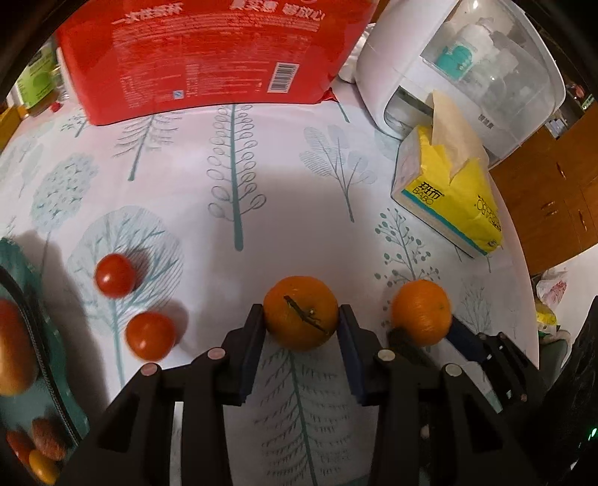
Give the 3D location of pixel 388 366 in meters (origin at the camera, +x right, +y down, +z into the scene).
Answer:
(0.032, 0.040, 0.069)

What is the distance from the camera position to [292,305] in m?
0.101

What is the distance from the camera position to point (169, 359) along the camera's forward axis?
108 millimetres

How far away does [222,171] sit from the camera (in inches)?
6.35

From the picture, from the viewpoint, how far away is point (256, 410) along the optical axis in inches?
4.38

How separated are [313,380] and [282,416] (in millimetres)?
31

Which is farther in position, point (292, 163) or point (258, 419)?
point (292, 163)

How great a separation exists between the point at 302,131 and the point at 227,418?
24.1 cm

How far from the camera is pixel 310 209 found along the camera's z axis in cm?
17.0

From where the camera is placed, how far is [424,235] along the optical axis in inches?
7.81

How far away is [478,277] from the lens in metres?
0.208

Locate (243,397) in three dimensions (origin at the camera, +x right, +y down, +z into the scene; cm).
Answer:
(-1.8, 4.8, 6.5)

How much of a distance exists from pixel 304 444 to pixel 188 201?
181 millimetres

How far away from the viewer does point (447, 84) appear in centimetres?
14.2

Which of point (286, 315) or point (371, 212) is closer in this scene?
point (286, 315)

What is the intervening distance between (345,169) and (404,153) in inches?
3.16

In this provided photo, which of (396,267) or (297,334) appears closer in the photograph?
(297,334)

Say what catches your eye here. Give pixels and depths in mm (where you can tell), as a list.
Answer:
- stemmed mandarin (301, 312): 99 mm
- apple (13, 347)
- red cup package (209, 56)
- yellow tissue pack (452, 197): 166 mm
- tree-print tablecloth (261, 209): 159 mm
- teal plate (56, 359)
